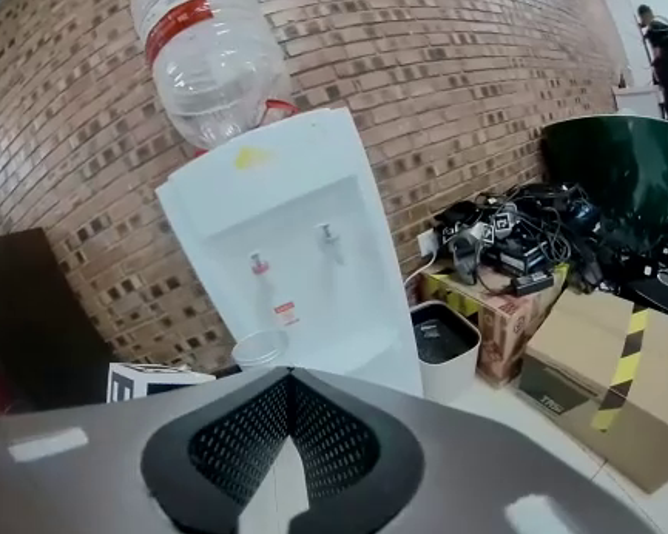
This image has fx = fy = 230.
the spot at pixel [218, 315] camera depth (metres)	0.731
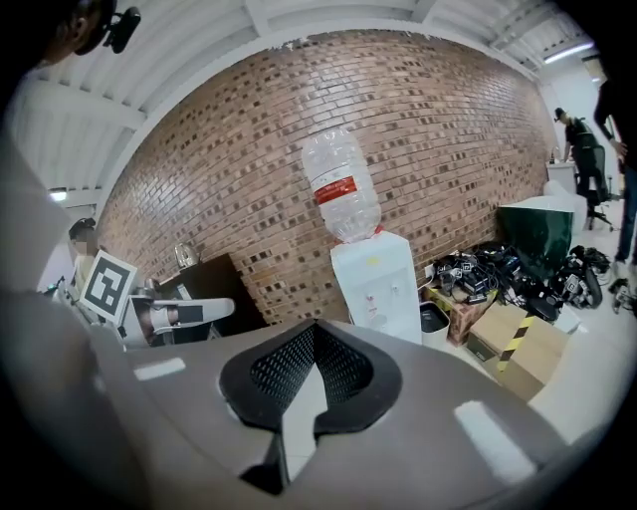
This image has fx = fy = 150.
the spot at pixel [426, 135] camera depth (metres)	0.719
